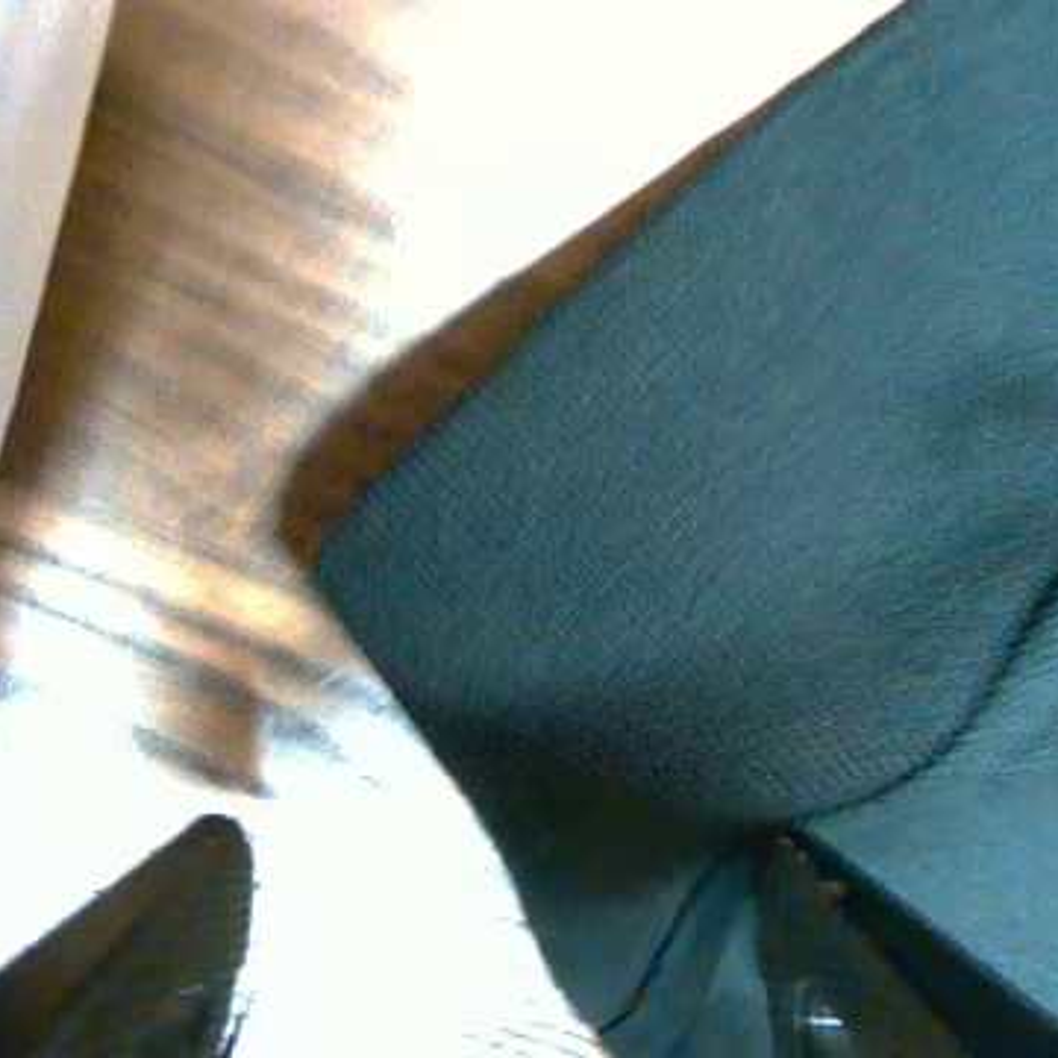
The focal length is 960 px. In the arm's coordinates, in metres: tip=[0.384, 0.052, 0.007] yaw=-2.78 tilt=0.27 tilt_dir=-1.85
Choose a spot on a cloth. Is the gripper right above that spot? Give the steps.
Cloth: pixel (909, 548)
Where the gripper would land: (483, 792)
Error right in the picture ~ 0.051 m
Error up in the picture ~ 0.027 m
Picture right, in the arm's axes = (cos(yaw), sin(yaw)) = (cos(-2.78), sin(-2.78)) = (-0.935, -0.354)
Picture up, in the arm's axes = (-sin(yaw), cos(yaw)) = (0.354, -0.935)
Move = error right * picture right + error up * picture up = 0.051 * (-0.935, -0.354) + 0.027 * (0.354, -0.935) = (-0.038, -0.043) m
New position = tip + move = (0.384, 0.052) + (-0.038, -0.043) = (0.346, 0.009) m
Distance to move = sqrt((-0.038)**2 + (-0.043)**2) = 0.057 m
Lined up (within 0.02 m)? 0.057 >= 0.02, so no
